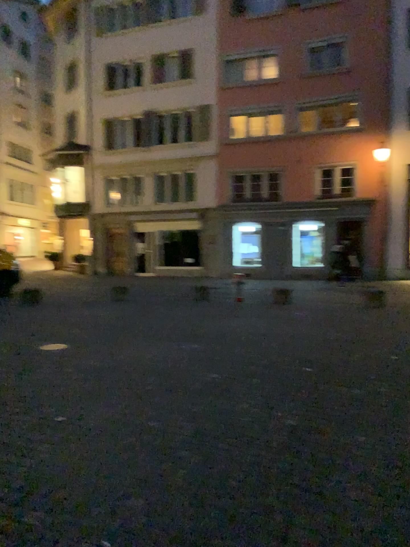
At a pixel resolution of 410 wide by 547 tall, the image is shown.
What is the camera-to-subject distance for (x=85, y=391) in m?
4.03

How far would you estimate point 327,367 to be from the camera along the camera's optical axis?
180 inches

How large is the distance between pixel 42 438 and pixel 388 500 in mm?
2189

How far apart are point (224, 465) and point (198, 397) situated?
1.17 m

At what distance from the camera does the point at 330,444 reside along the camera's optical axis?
9.59ft

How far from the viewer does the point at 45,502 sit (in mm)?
2326

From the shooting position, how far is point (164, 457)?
279cm

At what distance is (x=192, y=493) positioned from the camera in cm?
239

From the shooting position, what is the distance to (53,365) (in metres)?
4.84

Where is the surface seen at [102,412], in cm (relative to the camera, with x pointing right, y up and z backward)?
(-79, -113, -353)

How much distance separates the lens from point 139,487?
2459 mm

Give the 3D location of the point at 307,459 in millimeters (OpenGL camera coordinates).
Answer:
(626, -1161, -2738)

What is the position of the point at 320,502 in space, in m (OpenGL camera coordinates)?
(0.59, -1.18, -2.29)

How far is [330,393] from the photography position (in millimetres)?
3861
